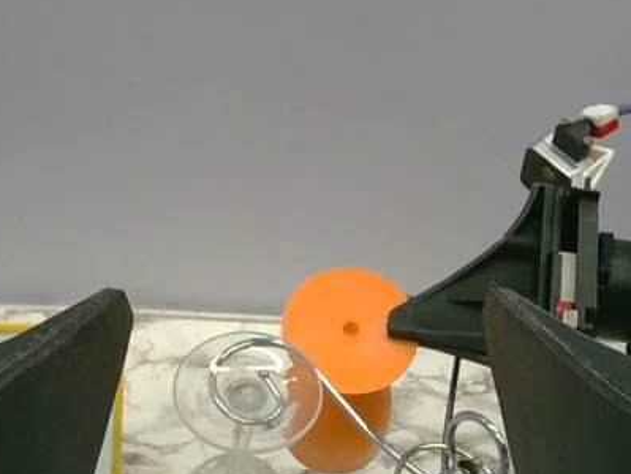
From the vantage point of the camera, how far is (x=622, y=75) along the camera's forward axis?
73.6 centimetres

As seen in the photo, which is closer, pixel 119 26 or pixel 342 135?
pixel 119 26

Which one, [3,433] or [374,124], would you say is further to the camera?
[374,124]

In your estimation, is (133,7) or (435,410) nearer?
(133,7)

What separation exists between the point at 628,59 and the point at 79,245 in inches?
27.42

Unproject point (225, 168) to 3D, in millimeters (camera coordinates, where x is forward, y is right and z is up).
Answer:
(723, -104, 80)

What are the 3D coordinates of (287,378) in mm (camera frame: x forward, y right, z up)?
(312, -14, -71)

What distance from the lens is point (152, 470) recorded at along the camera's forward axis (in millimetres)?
628

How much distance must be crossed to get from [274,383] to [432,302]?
0.320ft

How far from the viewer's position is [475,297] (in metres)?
0.34

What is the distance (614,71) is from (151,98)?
543 millimetres

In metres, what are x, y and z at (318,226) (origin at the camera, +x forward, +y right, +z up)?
(0.793, 0.004, 0.013)

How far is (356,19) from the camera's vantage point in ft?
2.11

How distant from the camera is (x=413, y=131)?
734 mm

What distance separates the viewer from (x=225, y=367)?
310 mm

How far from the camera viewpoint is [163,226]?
2.481 feet

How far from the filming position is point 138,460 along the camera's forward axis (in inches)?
24.95

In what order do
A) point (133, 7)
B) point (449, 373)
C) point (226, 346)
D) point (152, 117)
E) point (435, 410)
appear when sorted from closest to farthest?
point (226, 346), point (133, 7), point (152, 117), point (435, 410), point (449, 373)

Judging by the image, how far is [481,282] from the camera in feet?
1.12

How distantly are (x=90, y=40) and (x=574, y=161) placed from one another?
475 mm

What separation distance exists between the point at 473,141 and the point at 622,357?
2.252 ft

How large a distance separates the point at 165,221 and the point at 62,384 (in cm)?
65.5

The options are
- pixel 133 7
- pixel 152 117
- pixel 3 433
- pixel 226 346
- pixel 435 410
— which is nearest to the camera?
pixel 3 433
